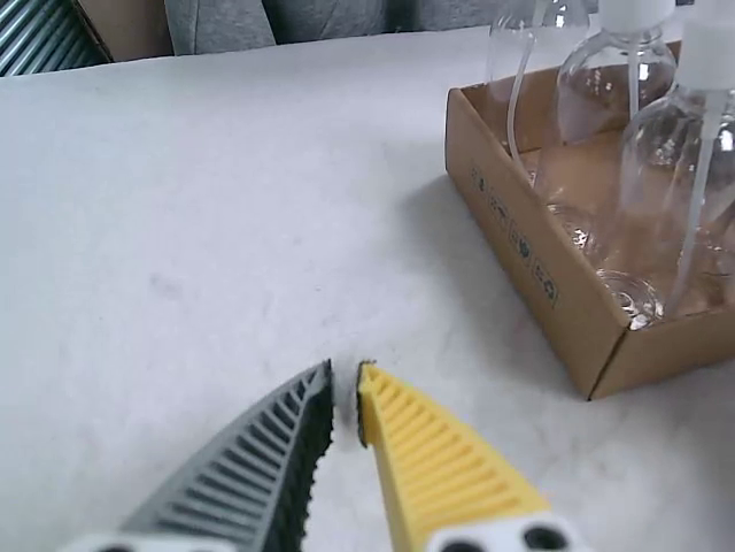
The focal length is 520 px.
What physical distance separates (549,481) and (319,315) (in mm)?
128

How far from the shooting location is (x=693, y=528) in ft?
0.614

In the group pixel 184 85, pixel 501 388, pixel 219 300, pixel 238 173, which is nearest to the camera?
pixel 501 388

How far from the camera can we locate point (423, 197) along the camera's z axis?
321mm

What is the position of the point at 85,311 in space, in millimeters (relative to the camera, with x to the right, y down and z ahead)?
(-154, 19, 282)

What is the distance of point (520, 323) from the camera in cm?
24.8

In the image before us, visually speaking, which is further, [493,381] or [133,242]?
[133,242]

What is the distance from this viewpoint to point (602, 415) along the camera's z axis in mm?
214

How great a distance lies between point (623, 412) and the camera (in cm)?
21.6

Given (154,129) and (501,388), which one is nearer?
(501,388)

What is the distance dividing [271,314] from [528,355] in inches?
5.03

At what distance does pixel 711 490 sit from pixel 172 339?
24.5cm

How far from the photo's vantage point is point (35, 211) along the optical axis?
0.342 metres

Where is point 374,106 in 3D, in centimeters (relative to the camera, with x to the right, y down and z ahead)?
(0.4, -13.0, 39.9)

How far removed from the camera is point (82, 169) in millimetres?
372

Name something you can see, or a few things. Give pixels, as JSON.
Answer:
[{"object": "box", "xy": [541, 276]}]

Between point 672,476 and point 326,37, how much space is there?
446 millimetres

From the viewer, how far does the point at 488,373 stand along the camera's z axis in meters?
0.233
